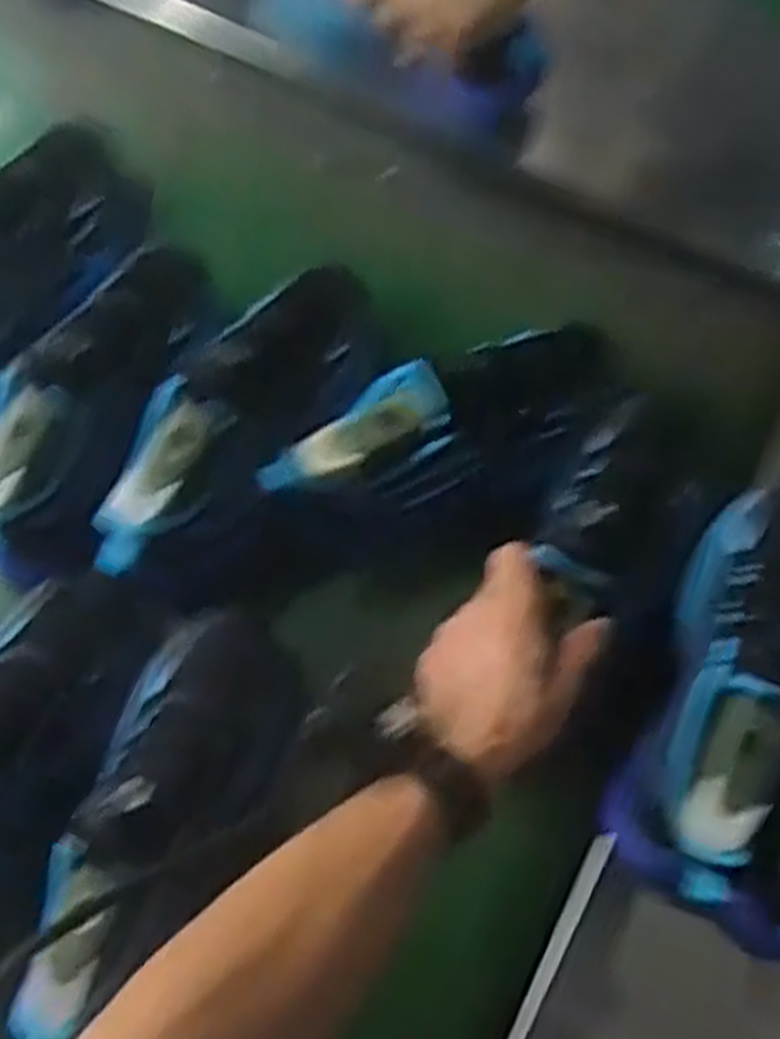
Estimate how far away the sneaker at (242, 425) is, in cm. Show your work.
Edges: (345, 266), (125, 581)
Physical span across the view ≈ 25.1 cm
Span in the image = sqrt((345 - 125)^2 + (581 - 266)^2) = 384 px
Focal length ≈ 1060 px
Depth = focal length * physical span / span in the image = 1060 * 25.1 / 384 = 69.3 cm
